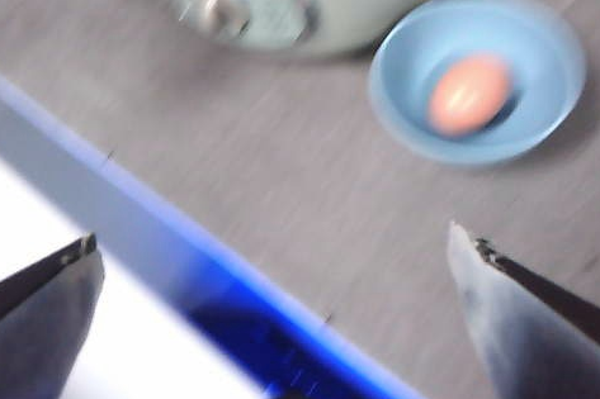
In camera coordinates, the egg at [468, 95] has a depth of 36.4 cm.
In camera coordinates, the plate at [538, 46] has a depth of 36.9 cm.
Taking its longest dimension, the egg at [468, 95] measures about 6.0 cm.
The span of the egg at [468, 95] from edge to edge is 4.1 cm.
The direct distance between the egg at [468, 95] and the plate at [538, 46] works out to 5.6 cm.
